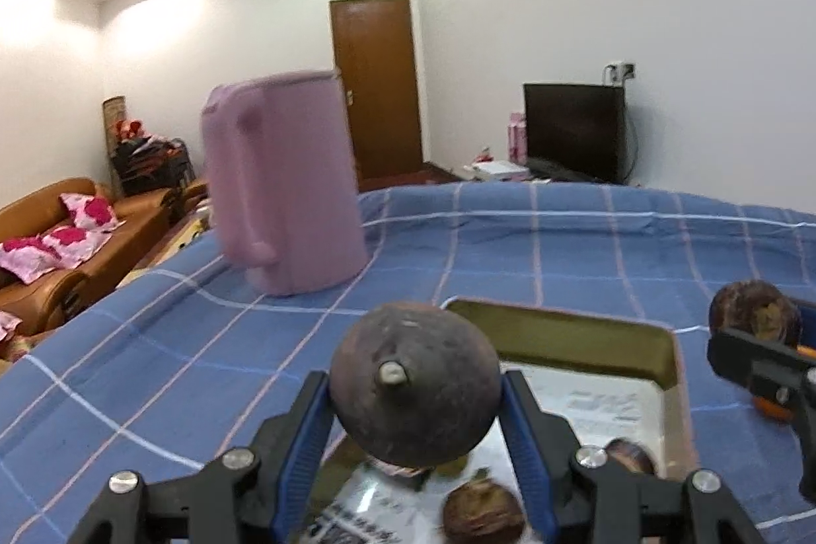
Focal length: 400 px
<question>Cutting away the image from the bottom up, is the pink kettle gone before the dark round fruit at (413, 373)?</question>
<answer>no</answer>
<question>Would it be a mistake to say the dark round fruit at (413, 373) is bigger than the pink kettle?</question>
<answer>yes</answer>
<question>From the camera's view, is it untrue that the pink kettle is not to the left of the dark round fruit at (413, 373)?</question>
<answer>yes</answer>
<question>A horizontal line sweeps down the photo from the top edge. Which of the dark round fruit at (413, 373) or the pink kettle does it touch first?</question>
<answer>the pink kettle</answer>
<question>With one ping from a sonar on the camera, would it pick up the echo off the pink kettle before the one off the dark round fruit at (413, 373)?</question>
<answer>no</answer>
<question>If the pink kettle were set centered on the dark round fruit at (413, 373), would some of the dark round fruit at (413, 373) still show around it when seen from above?</question>
<answer>no</answer>
